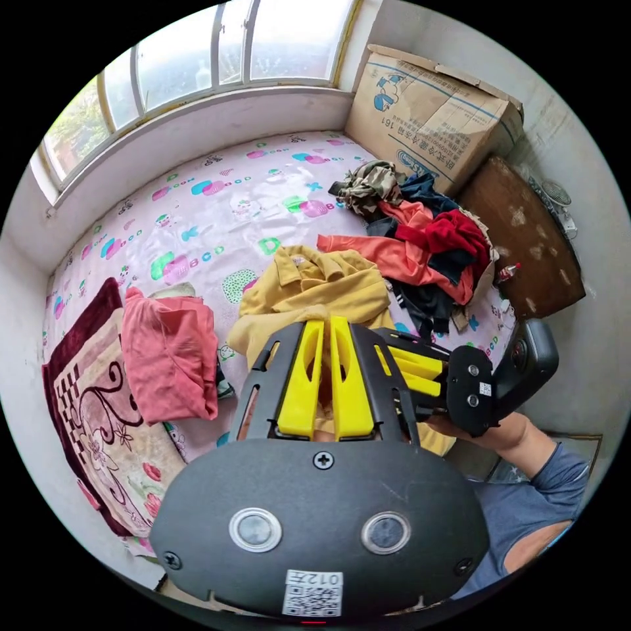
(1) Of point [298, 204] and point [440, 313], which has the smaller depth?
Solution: point [440, 313]
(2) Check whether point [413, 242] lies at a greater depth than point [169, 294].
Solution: yes
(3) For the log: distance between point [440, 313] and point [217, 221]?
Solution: 107.0 cm
